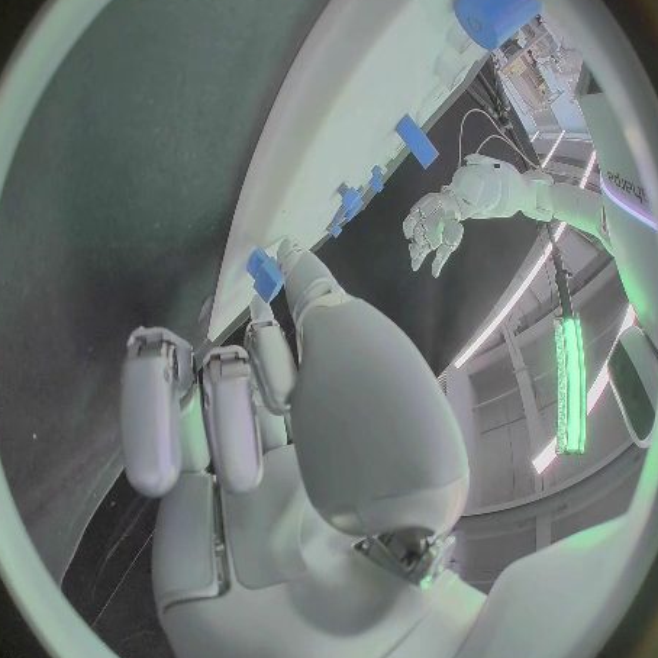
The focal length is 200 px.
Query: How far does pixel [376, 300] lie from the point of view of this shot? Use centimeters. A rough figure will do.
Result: ~114 cm
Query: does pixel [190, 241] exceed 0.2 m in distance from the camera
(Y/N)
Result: N
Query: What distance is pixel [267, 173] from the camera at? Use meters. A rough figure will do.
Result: ~0.06 m
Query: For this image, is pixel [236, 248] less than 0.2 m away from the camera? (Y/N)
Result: Y
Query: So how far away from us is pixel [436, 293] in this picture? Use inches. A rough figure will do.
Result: ~44 in
